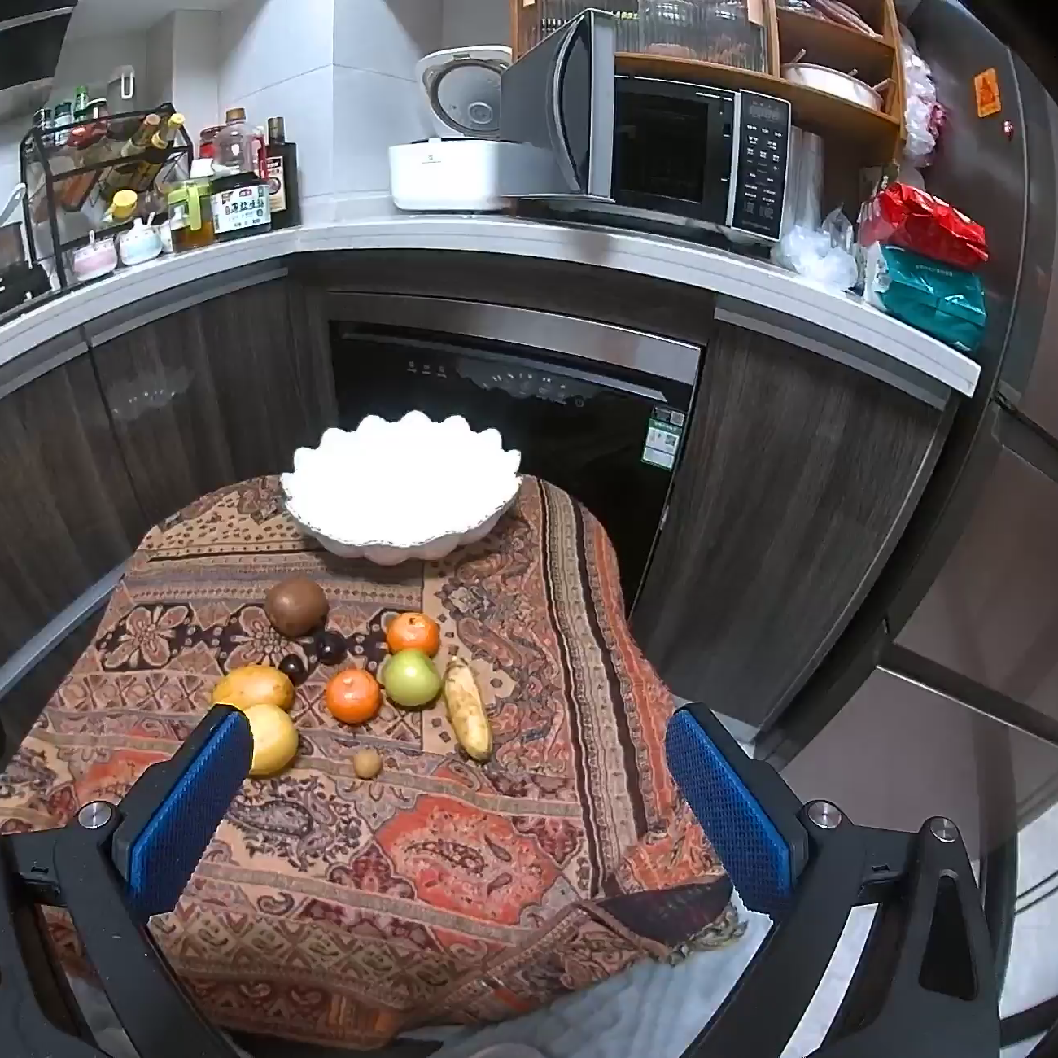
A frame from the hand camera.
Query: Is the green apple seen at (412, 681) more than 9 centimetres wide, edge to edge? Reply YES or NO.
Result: NO
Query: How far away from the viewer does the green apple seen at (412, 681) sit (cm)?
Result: In camera coordinates, the green apple seen at (412, 681) has a depth of 40.1 centimetres.
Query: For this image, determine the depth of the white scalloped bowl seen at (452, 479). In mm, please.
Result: The z-distance from the camera to the white scalloped bowl seen at (452, 479) is 650 millimetres.
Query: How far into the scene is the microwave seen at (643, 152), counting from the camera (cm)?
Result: Along the camera's viewing axis, the microwave seen at (643, 152) is 54.2 centimetres out.
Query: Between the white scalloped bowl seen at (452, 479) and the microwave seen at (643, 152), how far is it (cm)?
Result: A straight line from the microwave seen at (643, 152) to the white scalloped bowl seen at (452, 479) would be 60.8 centimetres long.
